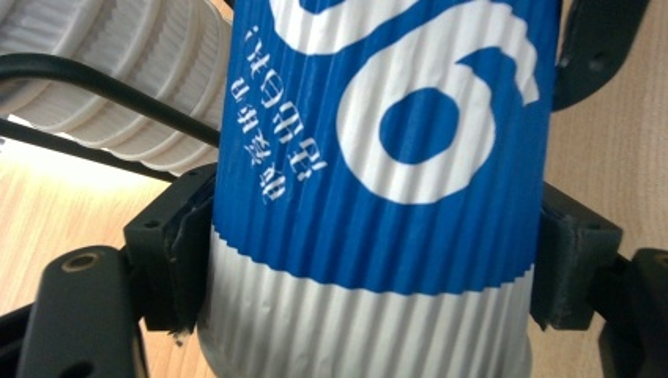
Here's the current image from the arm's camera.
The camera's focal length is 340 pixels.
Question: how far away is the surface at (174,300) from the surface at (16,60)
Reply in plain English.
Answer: Straight line: 7.4 centimeters.

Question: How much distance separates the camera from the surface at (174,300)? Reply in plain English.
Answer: Close to 7.0 centimeters.

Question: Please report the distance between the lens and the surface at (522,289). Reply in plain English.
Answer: Approximately 6.2 centimeters.

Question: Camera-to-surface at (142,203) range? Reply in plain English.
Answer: The surface at (142,203) sits about 25.0 centimeters away.

